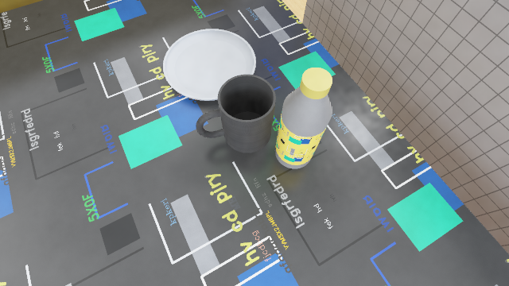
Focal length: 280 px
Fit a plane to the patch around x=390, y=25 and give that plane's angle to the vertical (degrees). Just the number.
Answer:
0
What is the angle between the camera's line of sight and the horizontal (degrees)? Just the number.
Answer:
64
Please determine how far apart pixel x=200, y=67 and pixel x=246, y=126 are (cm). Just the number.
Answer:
20.1
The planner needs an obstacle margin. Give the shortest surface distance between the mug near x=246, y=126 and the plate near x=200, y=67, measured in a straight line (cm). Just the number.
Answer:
2.9
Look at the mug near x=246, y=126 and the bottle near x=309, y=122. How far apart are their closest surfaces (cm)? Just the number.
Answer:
1.3
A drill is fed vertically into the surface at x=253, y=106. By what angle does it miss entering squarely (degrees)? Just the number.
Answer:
90
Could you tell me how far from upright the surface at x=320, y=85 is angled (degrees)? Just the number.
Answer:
90
